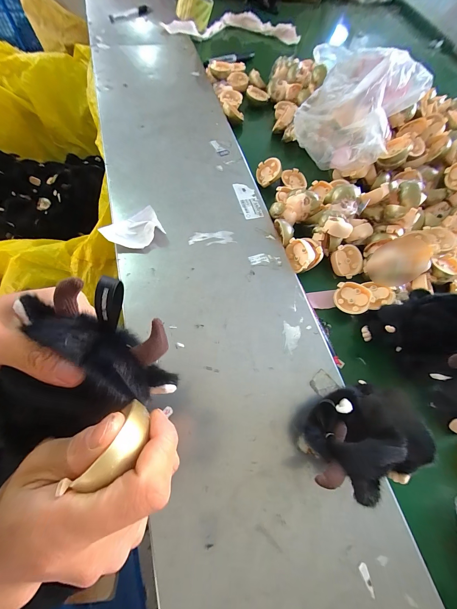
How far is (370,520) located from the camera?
24.9cm

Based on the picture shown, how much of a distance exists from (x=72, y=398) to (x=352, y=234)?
399mm

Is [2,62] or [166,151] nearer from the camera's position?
[166,151]

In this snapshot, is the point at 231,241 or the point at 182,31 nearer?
the point at 231,241

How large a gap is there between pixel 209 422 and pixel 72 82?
1001mm

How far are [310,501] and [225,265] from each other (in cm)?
28.5

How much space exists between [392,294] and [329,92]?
37.6cm

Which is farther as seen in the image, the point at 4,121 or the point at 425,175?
the point at 4,121

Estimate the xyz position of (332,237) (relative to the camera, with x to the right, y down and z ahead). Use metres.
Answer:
(0.159, -0.102, 0.384)

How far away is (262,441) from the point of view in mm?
269

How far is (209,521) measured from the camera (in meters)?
0.237

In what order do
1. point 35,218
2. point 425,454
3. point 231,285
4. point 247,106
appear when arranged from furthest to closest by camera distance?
point 35,218 > point 247,106 > point 231,285 > point 425,454

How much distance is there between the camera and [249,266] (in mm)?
361

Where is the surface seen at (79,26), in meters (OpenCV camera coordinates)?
(-0.461, -0.863, 0.781)

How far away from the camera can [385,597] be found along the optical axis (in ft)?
0.735

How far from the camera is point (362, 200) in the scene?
0.395 metres

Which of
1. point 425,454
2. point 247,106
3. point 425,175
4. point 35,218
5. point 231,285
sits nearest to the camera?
point 425,454

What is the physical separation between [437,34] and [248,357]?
3.732 feet

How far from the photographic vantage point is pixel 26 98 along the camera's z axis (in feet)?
2.329

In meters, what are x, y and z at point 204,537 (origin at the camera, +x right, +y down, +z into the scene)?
(-0.022, 0.214, 0.232)

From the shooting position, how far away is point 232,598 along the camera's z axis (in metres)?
0.217

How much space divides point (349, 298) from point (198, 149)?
0.363 meters

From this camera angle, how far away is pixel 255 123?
0.557 m
